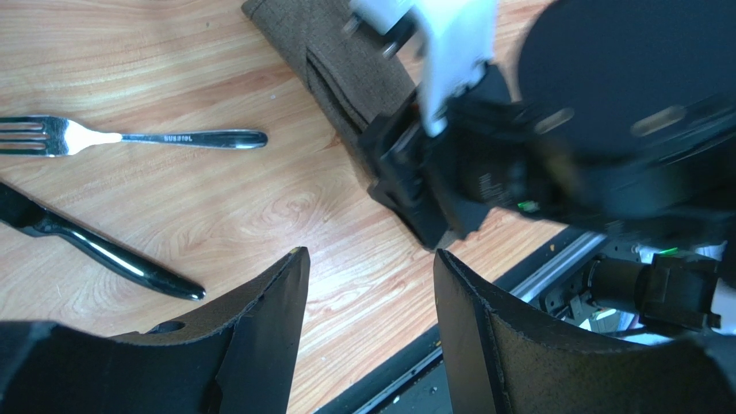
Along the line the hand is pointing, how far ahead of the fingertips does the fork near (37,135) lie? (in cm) 8.9
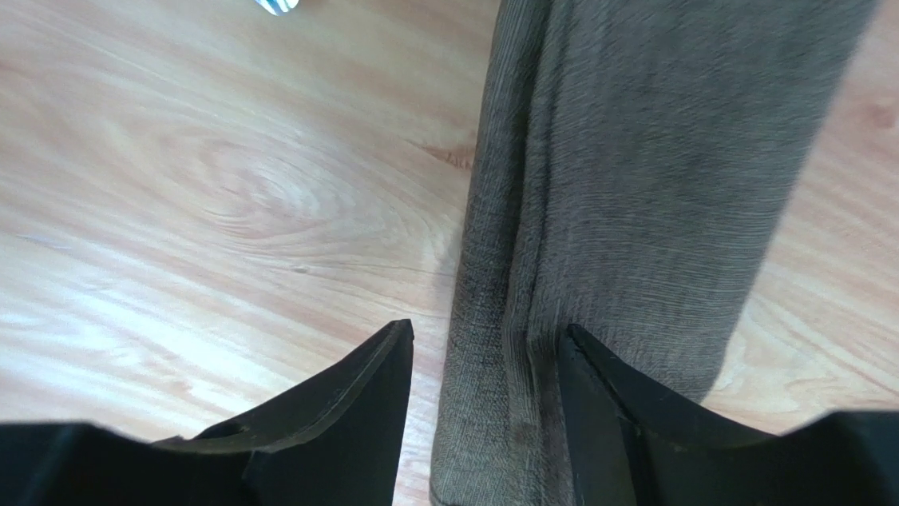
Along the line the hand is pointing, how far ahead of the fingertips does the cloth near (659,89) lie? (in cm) 4.3
